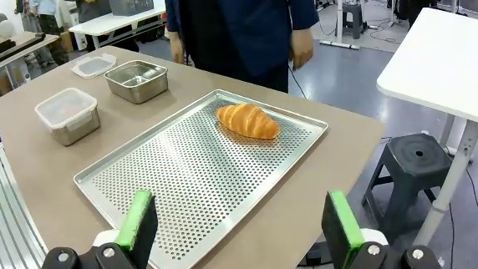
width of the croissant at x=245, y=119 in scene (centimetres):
6.0
